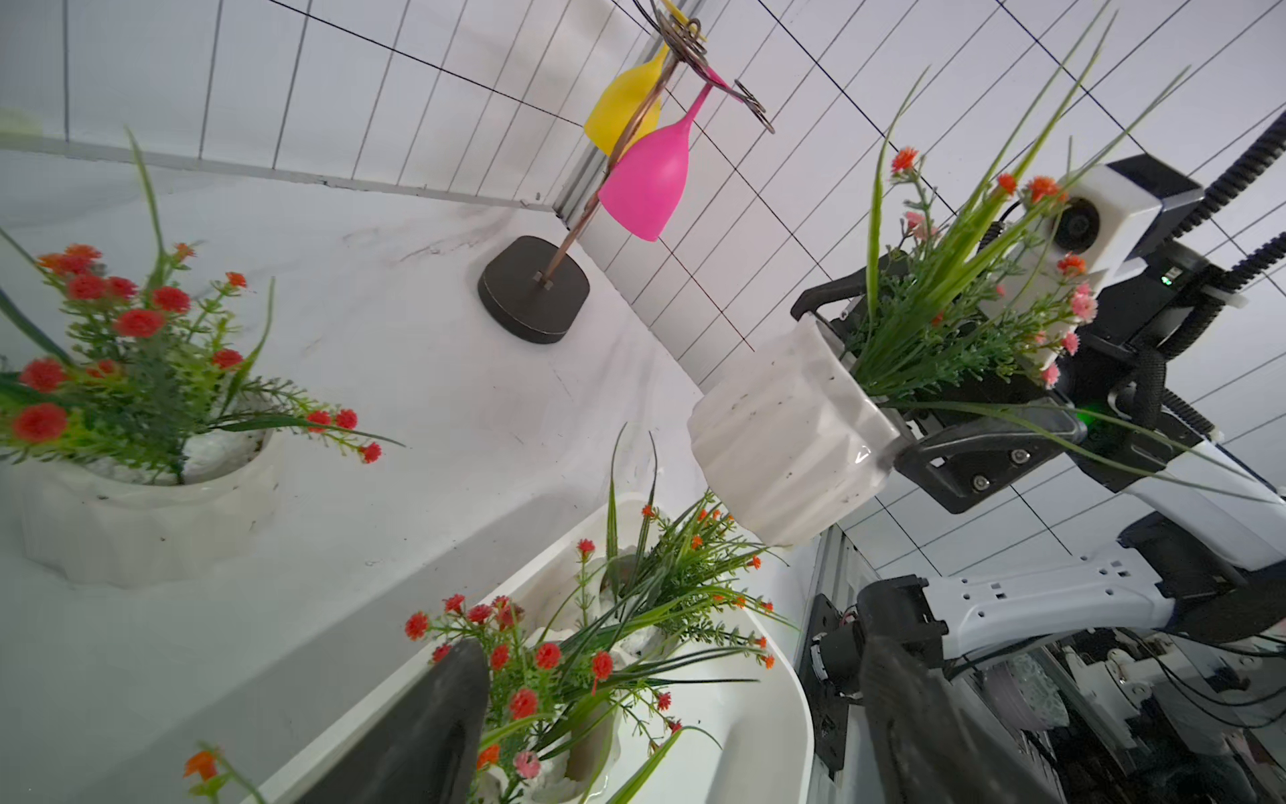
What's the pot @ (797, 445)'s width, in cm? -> approximately 8.1 cm
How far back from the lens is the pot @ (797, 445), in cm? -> approximately 20.3 cm
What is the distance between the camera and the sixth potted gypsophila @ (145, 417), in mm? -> approximately 160 mm
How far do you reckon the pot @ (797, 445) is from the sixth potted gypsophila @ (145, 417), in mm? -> approximately 248 mm
